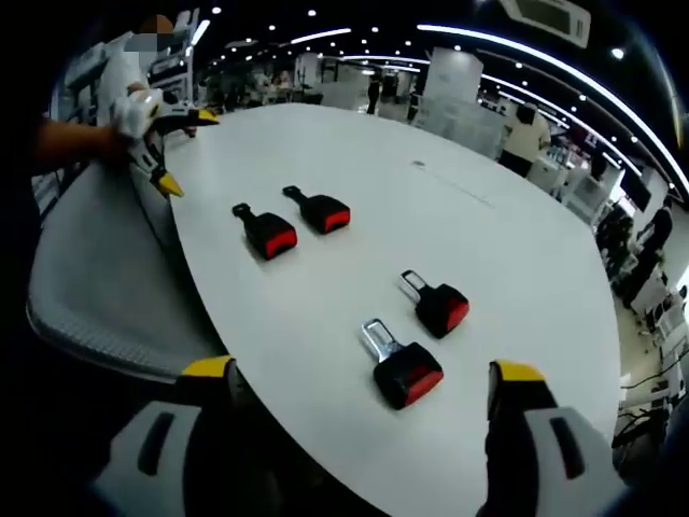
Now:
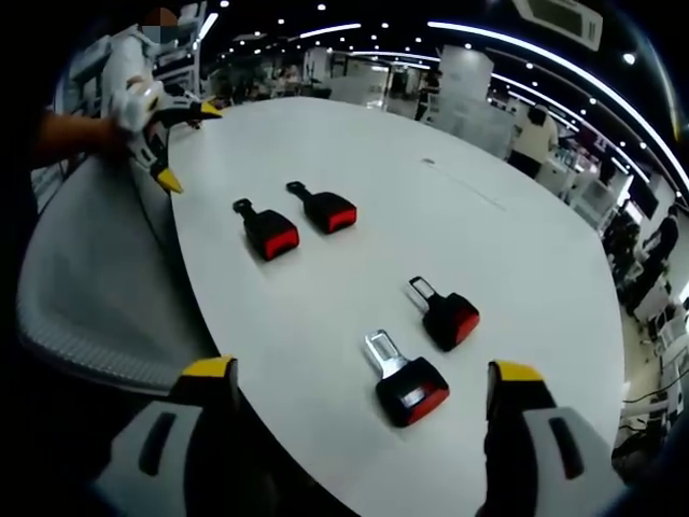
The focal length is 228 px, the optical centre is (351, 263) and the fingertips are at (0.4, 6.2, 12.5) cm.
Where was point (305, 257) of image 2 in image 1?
[303, 256]
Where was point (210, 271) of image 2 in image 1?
[212, 271]
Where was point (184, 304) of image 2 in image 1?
[188, 302]
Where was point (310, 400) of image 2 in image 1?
[310, 386]
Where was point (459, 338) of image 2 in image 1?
[450, 326]
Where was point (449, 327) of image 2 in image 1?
[441, 316]
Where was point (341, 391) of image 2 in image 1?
[340, 377]
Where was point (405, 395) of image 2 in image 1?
[401, 377]
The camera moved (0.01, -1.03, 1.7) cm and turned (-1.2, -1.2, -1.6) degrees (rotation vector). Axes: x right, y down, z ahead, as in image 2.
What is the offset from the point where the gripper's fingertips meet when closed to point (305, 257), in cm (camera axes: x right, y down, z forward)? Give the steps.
In image 1: (303, 256)
Lens distortion: small
Corrected for the turn = (303, 256) rotated by (1.2, 1.2, 1.6) degrees = (308, 250)
Disparity in y = 250 - 257 = -7 px, too small to triangulate
Estimated depth ~ 26.7 cm
Right of the camera = (x - centre x) * depth / focal length = (305 - 351) * 26.7 / 228 = -5.4 cm
Down from the camera = (y - centre y) * depth / focal length = (257 - 263) * 26.7 / 228 = -0.7 cm
Offset = (right, down, depth) - fingertips = (-5.4, -0.7, 26.7) - (0.4, 6.2, 12.5) = (-5.8, -6.9, 14.2) cm
Would closing now pinch that exact spot? no
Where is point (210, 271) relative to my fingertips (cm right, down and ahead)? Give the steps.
In image 1: (212, 271)
Lens distortion: too large to triangulate
Estimated depth ~ 23.5 cm
Right of the camera ~ -16.8 cm
Down from the camera ~ 1.0 cm
Offset = (right, down, depth) - fingertips = (-16.8, 1.0, 23.5) - (0.4, 6.2, 12.5) = (-17.2, -5.2, 11.0) cm
Would closing now pinch that exact spot? no
